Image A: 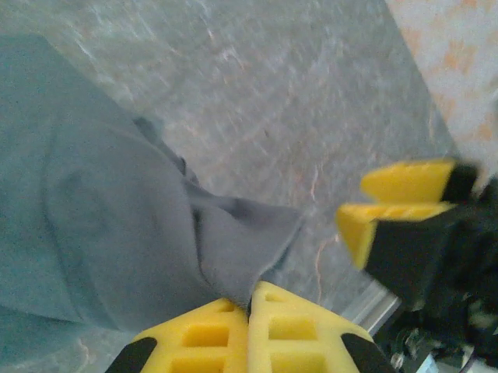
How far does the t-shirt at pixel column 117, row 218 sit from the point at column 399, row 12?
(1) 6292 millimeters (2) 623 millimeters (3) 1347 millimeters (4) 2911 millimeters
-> (2) 623 millimeters
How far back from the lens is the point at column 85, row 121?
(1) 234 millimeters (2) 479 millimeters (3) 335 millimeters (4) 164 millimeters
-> (1) 234 millimeters
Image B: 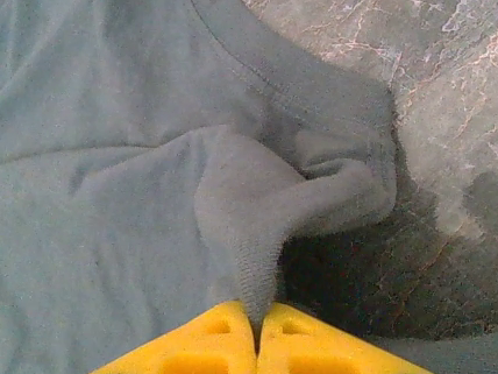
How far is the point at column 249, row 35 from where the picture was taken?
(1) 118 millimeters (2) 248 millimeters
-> (2) 248 millimeters
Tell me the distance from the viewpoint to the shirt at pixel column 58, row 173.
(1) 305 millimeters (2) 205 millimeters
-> (1) 305 millimeters
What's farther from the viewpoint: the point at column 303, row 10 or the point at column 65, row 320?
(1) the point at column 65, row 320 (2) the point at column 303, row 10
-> (1) the point at column 65, row 320
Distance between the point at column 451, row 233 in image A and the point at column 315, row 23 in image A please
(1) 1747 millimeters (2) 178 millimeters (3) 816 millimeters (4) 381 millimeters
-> (4) 381 millimeters
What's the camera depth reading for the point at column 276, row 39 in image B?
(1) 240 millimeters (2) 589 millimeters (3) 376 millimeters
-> (1) 240 millimeters
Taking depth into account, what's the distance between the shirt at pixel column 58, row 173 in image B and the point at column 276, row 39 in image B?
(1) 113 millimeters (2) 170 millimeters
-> (2) 170 millimeters
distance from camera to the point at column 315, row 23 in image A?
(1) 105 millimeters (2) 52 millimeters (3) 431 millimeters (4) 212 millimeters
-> (3) 431 millimeters
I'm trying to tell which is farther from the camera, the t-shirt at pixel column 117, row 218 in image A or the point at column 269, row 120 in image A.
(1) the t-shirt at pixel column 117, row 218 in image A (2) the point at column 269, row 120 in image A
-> (2) the point at column 269, row 120 in image A
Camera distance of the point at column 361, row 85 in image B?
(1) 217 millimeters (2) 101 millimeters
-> (1) 217 millimeters
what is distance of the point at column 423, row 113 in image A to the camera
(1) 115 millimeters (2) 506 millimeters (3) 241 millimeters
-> (2) 506 millimeters
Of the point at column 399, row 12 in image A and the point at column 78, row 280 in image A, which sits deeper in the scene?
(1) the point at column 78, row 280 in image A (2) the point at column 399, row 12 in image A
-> (2) the point at column 399, row 12 in image A
